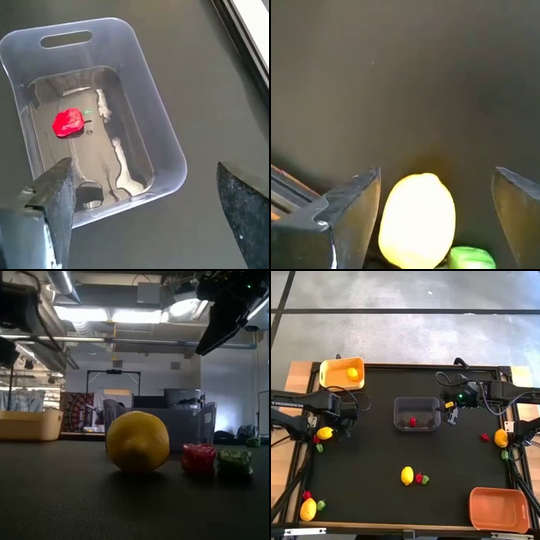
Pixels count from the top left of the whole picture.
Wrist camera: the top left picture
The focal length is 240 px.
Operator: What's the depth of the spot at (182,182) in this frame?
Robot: 223 mm
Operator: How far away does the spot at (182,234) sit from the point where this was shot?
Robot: 287 mm
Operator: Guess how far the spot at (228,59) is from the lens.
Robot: 386 mm
